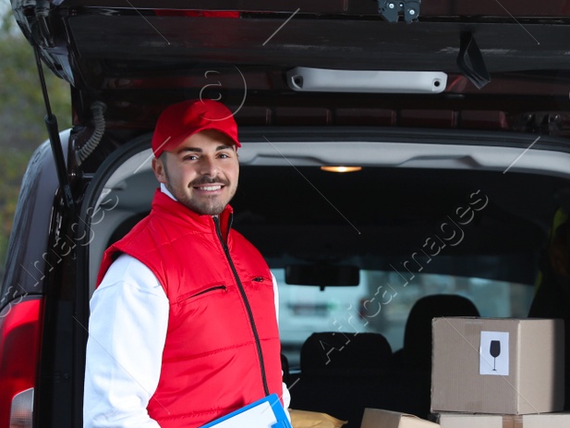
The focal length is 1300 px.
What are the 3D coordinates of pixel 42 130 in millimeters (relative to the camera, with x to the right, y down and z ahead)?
(-4849, -1661, 26890)

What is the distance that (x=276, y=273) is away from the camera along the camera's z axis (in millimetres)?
5440

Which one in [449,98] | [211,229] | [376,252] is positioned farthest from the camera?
[376,252]

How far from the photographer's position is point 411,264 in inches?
204

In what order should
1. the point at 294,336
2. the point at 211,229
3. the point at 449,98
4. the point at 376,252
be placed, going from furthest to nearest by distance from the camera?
the point at 294,336 > the point at 376,252 > the point at 449,98 > the point at 211,229

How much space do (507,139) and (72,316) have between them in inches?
46.4

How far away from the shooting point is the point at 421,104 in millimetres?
3399

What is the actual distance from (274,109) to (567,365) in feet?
4.59

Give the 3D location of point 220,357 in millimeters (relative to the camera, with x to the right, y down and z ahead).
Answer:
(-137, 305, 2779)

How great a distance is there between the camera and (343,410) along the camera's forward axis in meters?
4.33

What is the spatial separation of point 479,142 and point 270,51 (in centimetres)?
62

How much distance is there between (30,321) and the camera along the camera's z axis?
3.10 m

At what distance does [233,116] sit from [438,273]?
2462mm

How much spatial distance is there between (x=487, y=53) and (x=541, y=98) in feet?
1.10

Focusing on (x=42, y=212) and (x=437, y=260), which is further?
(x=437, y=260)

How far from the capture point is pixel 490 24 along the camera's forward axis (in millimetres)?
2873

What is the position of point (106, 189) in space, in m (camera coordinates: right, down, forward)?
(-0.44, -0.06, 3.27)

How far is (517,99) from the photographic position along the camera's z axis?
3.37m

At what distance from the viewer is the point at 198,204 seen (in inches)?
112

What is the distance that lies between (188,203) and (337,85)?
64 cm

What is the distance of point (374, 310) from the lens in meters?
6.20

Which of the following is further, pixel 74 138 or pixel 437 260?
pixel 437 260

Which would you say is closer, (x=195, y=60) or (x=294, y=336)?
(x=195, y=60)
